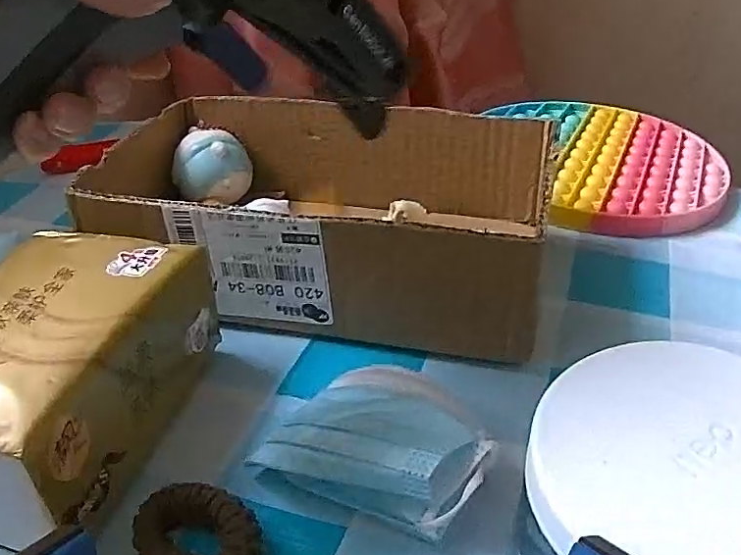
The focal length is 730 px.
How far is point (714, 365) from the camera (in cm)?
20.6
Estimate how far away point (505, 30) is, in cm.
100.9
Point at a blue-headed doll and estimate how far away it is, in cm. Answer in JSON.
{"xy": [213, 165], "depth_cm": 40.3}
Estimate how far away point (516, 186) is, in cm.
39.9
